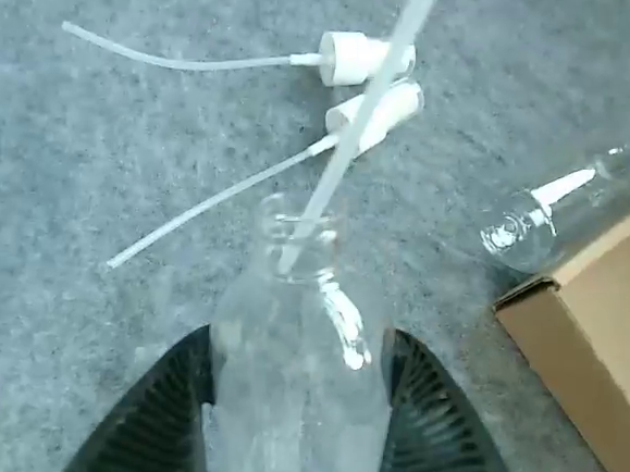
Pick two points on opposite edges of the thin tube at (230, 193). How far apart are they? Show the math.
True size ≈ 10.7 cm
Edge pixels: (107, 263), (335, 136)
Size in pixels = √((335 - 107)² + (263 - 136)²) = 261 px
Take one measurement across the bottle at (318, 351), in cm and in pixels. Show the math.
True size ≈ 4.2 cm
Edge pixels: (212, 351), (388, 351)
Size in pixels = 388 - 212 = 176 px
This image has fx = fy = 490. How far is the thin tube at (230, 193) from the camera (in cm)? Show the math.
Depth = focal length × true size / size in pixels = 490 × 10.7 / 261 = 20.1 cm
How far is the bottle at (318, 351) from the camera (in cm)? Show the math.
Depth = focal length × true size / size in pixels = 490 × 4.2 / 176 = 11.7 cm
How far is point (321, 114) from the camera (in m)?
0.222
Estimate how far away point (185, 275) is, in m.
0.186
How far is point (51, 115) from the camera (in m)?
0.201
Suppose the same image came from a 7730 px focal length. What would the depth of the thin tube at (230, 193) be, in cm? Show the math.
Depth = focal length × true size / size in pixels = 7730 × 10.7 / 261 = 316.9 cm
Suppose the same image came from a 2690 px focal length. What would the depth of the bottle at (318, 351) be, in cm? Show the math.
Depth = focal length × true size / size in pixels = 2690 × 4.2 / 176 = 64.2 cm
